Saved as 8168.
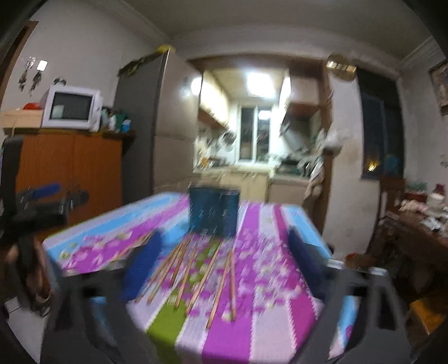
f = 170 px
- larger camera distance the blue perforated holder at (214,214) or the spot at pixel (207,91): the spot at pixel (207,91)
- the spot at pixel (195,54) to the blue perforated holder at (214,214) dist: 6.5 feet
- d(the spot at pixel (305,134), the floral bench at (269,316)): 8.1 feet
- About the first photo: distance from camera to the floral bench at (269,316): 0.7 feet
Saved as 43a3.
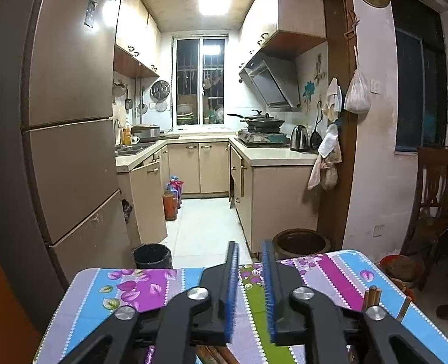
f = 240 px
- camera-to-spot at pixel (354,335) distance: 0.2 feet
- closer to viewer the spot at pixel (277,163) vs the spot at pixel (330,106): the spot at pixel (330,106)
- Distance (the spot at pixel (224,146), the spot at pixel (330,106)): 5.8 feet
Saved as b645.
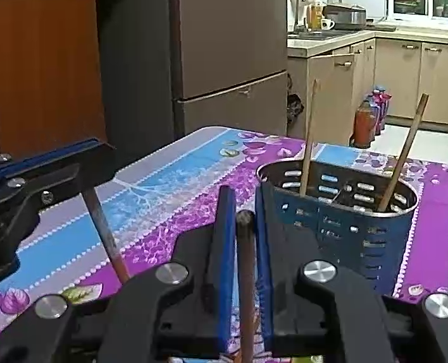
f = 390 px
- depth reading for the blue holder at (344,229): 1.0 feet
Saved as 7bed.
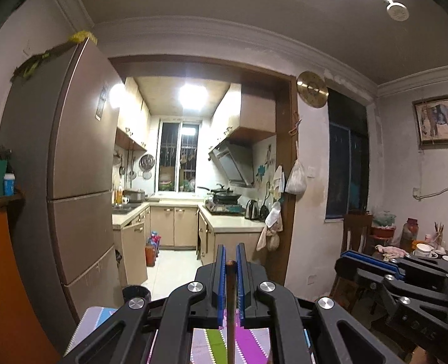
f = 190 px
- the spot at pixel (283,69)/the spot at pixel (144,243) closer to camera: the spot at pixel (283,69)
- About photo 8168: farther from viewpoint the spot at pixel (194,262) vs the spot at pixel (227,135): the spot at pixel (227,135)
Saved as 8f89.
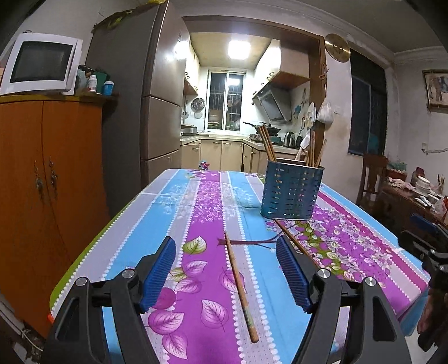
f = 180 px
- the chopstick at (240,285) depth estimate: 0.7 feet
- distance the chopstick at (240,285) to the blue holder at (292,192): 0.8 feet
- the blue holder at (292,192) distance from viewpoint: 1.3 feet
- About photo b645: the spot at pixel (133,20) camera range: 3.4 feet
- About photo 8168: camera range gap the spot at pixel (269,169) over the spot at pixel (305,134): 3.9 feet
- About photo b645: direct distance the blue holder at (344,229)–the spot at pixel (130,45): 3.2 feet
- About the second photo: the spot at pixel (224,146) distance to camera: 9.6 feet
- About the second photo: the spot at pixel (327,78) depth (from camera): 4.7 feet
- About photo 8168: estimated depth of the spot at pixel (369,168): 4.3 feet
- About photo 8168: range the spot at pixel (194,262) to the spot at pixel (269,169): 10.6 feet
